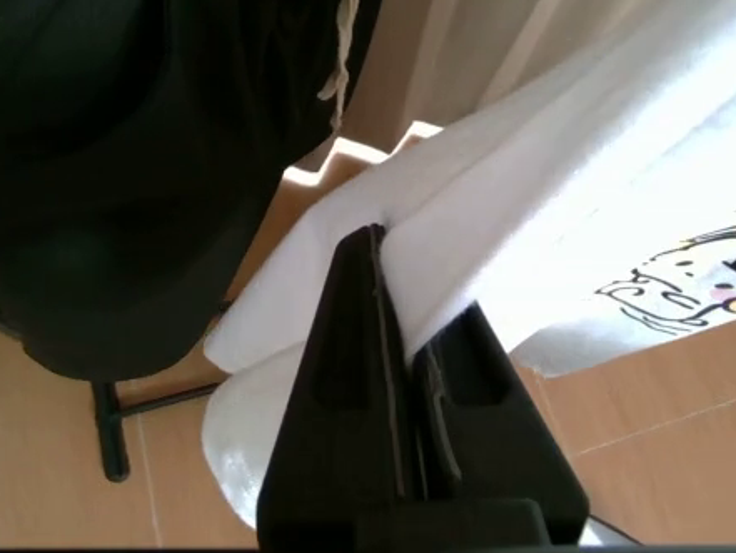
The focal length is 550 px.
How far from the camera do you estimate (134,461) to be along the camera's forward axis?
3.206ft

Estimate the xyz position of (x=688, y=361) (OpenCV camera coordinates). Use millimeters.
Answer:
(700, 185, 1201)

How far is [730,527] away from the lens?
3.611 ft

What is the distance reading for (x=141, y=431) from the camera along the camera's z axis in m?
0.999

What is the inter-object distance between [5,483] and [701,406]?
1.373 meters

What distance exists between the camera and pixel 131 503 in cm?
94.8

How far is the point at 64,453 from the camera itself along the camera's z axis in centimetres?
95.8

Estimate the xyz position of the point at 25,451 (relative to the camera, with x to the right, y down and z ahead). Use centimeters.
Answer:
(-61.6, 31.6, 94.8)

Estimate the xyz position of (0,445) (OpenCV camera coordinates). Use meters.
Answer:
(-0.659, 0.303, 0.943)

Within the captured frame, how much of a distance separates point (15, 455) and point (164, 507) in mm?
282

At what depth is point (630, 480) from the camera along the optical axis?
3.658 feet

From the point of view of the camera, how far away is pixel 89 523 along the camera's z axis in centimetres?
92.2

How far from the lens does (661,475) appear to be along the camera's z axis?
3.684ft

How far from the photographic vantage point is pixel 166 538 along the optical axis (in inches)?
36.75
